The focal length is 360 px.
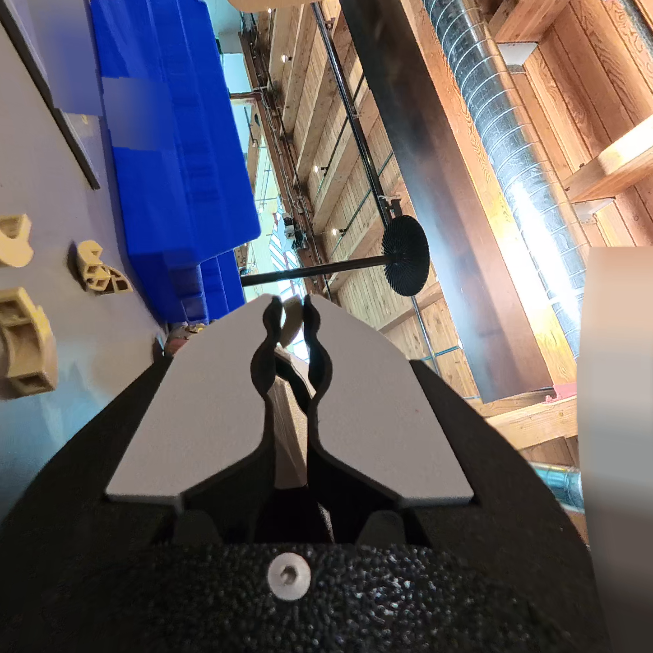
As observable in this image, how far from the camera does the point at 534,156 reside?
2060 mm

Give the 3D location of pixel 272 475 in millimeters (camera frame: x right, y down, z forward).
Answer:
(-13, 33, 79)

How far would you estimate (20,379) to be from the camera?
0.269ft

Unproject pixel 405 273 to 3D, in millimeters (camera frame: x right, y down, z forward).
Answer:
(374, -266, 1869)

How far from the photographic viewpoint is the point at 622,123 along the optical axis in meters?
2.349

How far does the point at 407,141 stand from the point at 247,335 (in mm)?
2965

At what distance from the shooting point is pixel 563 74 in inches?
102.25

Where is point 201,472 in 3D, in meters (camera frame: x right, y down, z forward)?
(-0.023, 0.027, 0.064)

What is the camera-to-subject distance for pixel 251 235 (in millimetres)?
282

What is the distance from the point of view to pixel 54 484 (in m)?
0.059

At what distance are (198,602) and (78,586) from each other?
16mm

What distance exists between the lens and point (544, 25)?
2.600m

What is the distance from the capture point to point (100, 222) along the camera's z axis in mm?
205

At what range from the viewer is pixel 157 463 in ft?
0.212

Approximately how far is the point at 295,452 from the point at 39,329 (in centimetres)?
9.4
